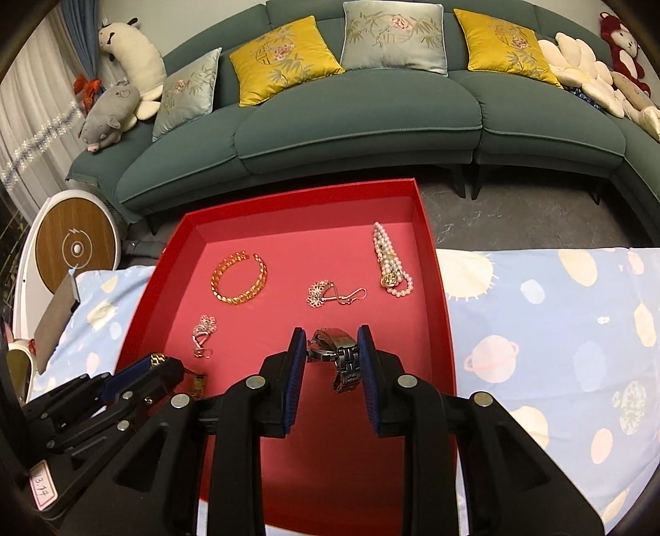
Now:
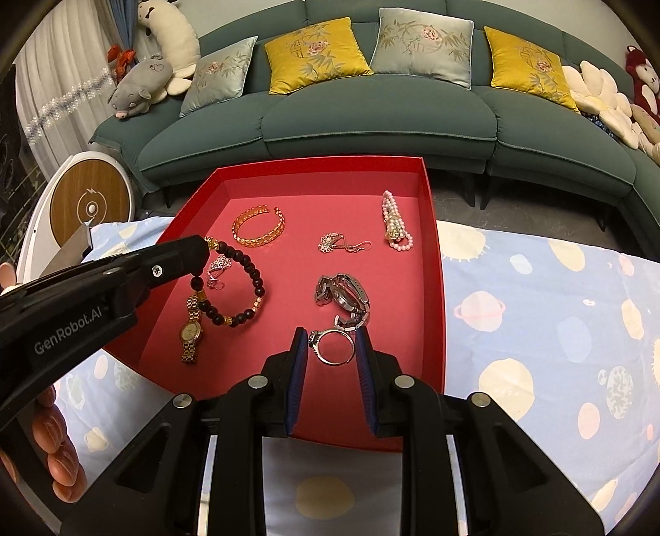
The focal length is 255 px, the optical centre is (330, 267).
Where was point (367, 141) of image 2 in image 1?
[347, 145]
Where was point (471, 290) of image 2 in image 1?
[481, 336]
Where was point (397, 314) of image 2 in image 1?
hidden
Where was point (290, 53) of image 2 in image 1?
[256, 61]
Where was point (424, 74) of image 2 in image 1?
[398, 66]
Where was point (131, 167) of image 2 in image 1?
[111, 199]
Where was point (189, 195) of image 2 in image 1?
[173, 220]
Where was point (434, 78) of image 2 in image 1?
[409, 68]
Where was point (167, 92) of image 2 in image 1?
[137, 117]
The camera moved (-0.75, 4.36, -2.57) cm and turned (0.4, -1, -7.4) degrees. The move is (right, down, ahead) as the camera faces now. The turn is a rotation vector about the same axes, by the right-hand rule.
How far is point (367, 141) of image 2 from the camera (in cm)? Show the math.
In image 1: (347, 145)
Lens distortion: too large to triangulate
Depth ≈ 62.4 cm
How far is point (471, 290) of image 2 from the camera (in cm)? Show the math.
In image 1: (481, 336)
Lens distortion: too large to triangulate
Depth ≈ 17.3 cm
